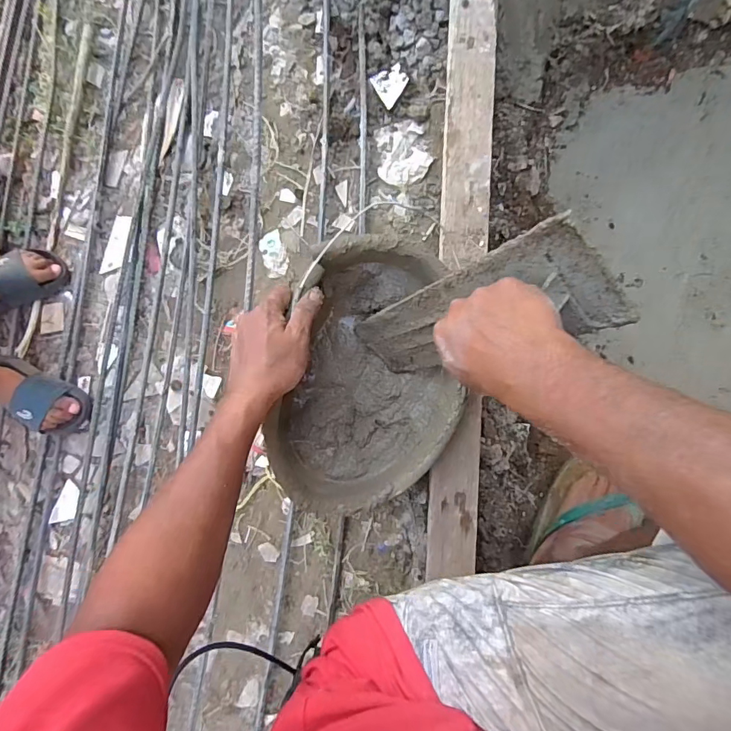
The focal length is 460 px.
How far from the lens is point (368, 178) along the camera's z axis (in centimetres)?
77.3

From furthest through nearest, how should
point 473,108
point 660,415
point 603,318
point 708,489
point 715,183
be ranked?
1. point 715,183
2. point 473,108
3. point 603,318
4. point 660,415
5. point 708,489

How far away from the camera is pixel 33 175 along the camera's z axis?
921 millimetres

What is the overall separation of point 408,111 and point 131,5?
0.62m

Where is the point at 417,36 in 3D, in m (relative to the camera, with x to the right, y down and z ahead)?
(0.087, -0.556, 0.771)

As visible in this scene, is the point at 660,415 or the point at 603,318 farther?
the point at 603,318

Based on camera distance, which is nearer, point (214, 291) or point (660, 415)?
point (660, 415)

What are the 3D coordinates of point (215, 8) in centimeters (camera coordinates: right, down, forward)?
(-28.3, -67.4, 86.0)

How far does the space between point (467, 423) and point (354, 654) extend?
0.946ft

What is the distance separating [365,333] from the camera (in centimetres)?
55.9

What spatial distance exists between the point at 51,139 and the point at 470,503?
1.05 m

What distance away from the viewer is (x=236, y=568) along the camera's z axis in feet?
2.50

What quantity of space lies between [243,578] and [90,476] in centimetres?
33.1

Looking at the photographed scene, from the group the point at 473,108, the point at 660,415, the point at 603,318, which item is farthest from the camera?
the point at 473,108

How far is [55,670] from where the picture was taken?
0.29 meters

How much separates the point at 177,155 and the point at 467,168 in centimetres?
55.2

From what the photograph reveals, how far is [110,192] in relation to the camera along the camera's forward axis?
0.88 m

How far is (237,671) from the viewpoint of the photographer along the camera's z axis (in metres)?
0.74

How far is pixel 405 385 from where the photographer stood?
586mm

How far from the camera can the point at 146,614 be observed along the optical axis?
34.9cm

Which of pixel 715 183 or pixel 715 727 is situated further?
pixel 715 183

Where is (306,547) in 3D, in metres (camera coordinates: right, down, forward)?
(-0.096, 0.293, 0.735)

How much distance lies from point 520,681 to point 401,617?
0.388 ft
